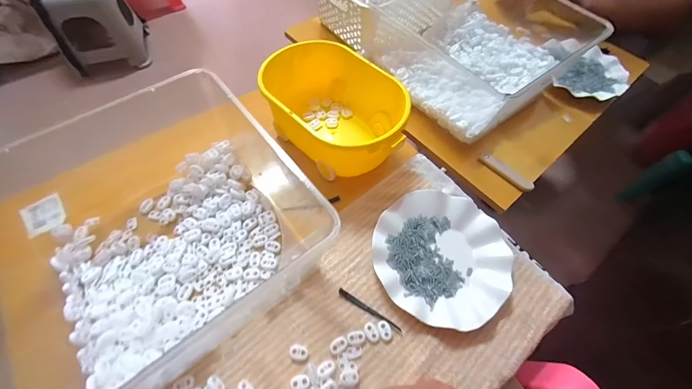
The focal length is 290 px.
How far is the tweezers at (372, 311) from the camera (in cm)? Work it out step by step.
Edges: (338, 290), (402, 331)
True size across the view ~ 9.6 cm
Apparent size = sqrt((402 - 338)**2 + (331 - 290)**2) = 76 px
Depth = focal length * true size / apparent size = 290 * 9.6 / 76 = 36.6 cm
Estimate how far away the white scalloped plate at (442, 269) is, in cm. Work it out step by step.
Edges: (437, 189), (437, 328)
True size across the view ~ 19.1 cm
Apparent size = 328 - 189 = 139 px
Depth = focal length * true size / apparent size = 290 * 19.1 / 139 = 39.8 cm
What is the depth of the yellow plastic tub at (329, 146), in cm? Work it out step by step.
Edges: (274, 52), (390, 154)
True size across the view ~ 24.9 cm
Apparent size = sqrt((390 - 274)**2 + (154 - 52)**2) = 154 px
Depth = focal length * true size / apparent size = 290 * 24.9 / 154 = 46.9 cm
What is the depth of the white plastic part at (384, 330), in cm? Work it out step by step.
Edges: (381, 320), (388, 341)
True size across the view ~ 2.7 cm
Apparent size = sqrt((388 - 381)**2 + (341 - 320)**2) = 22 px
Depth = focal length * true size / apparent size = 290 * 2.7 / 22 = 35.6 cm
